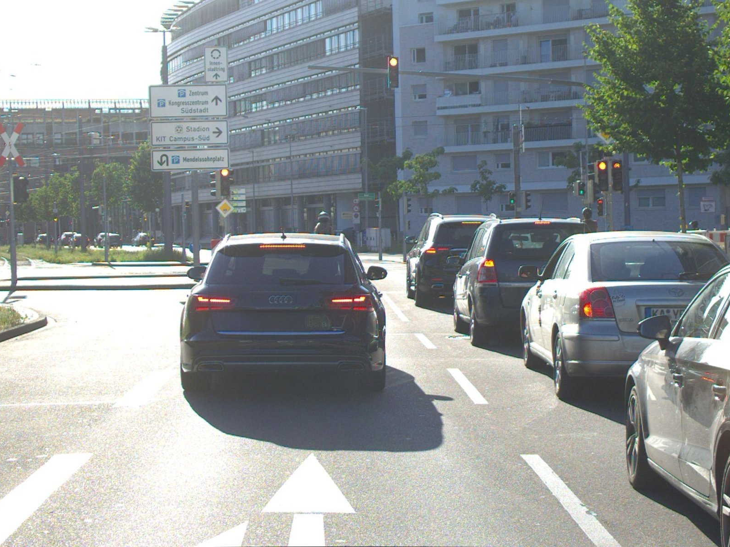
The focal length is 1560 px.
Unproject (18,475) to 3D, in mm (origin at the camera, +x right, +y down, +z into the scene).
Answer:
(-2105, 1219, 9472)

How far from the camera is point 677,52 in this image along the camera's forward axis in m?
31.3

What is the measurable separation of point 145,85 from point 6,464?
100ft

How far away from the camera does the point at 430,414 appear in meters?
12.4

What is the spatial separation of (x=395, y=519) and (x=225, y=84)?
3226 centimetres

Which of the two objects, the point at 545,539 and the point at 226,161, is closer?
the point at 545,539

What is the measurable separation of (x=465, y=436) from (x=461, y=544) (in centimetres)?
353

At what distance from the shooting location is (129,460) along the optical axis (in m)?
9.97

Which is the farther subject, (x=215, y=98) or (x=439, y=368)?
(x=215, y=98)

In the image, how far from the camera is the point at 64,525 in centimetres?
784

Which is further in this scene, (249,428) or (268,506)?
(249,428)

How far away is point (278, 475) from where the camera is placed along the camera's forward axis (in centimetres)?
933

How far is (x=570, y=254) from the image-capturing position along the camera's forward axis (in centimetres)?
1558

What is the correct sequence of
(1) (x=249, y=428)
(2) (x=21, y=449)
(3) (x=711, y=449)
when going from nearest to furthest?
(3) (x=711, y=449) → (2) (x=21, y=449) → (1) (x=249, y=428)

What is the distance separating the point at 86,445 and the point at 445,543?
12.7 feet

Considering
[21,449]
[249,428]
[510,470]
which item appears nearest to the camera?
[510,470]

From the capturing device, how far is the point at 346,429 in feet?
37.7

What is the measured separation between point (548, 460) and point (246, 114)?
98.5ft

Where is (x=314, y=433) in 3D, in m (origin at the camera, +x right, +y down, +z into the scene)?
(-0.37, 1.15, 11.30)

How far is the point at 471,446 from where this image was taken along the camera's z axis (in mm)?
10568

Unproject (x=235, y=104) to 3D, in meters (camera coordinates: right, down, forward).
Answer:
(-3.28, -4.27, 39.57)

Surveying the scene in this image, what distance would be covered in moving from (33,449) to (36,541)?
3.13 metres

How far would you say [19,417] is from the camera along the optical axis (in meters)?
12.4
